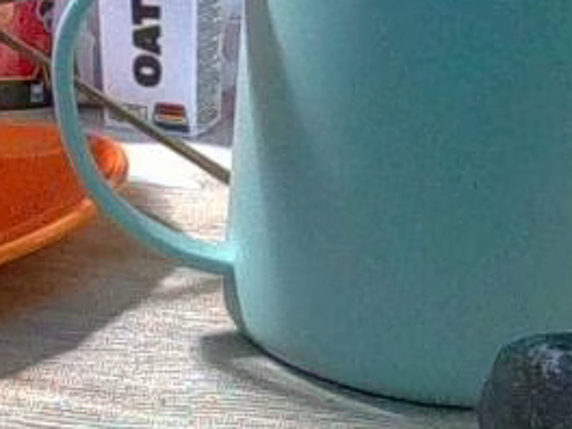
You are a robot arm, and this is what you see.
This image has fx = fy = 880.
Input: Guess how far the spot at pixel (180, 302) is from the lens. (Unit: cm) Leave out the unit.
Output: 18.2
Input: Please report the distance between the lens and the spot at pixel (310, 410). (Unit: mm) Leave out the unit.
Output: 140
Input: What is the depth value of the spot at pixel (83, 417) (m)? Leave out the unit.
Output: 0.128
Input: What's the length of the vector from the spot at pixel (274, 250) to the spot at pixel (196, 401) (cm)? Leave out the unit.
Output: 3.3
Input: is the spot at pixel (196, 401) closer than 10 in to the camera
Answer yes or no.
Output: Yes.
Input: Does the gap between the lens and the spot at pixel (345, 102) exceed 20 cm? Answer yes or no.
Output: No.
